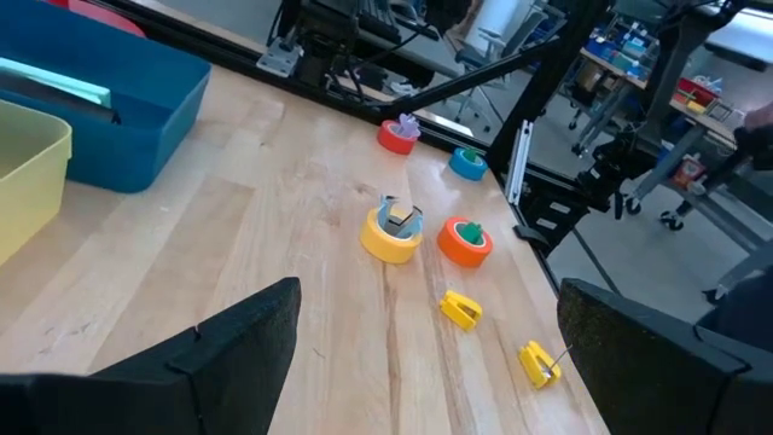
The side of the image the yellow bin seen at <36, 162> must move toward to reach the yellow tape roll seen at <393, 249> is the right.
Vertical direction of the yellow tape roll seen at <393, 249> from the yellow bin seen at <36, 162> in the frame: down
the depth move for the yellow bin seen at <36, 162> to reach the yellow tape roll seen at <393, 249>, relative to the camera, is farther
